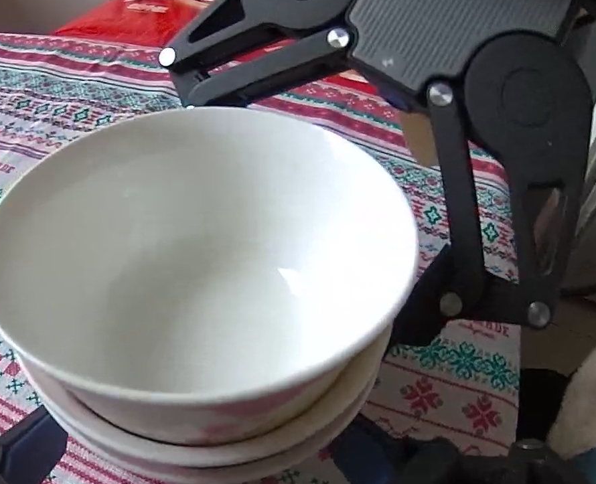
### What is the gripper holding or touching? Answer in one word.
Bowls

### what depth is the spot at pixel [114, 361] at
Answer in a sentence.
From the viewpoint of this photo, the spot at pixel [114, 361] is 0.134 m away.

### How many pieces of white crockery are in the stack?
Three pieces

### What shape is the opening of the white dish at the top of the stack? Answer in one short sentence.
The opening is round.

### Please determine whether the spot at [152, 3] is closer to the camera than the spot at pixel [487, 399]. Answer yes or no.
no

